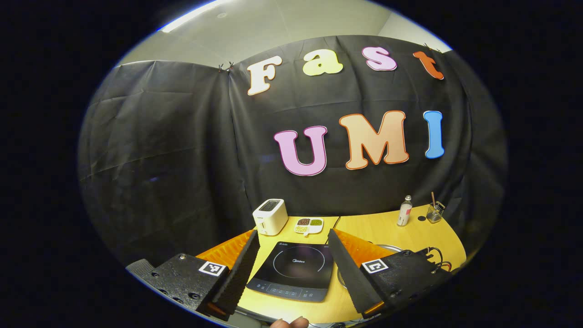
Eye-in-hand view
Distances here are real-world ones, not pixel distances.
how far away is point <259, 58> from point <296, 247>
123.4 centimeters
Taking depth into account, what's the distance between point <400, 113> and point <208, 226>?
126.9 centimeters
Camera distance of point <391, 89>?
48.6 centimeters
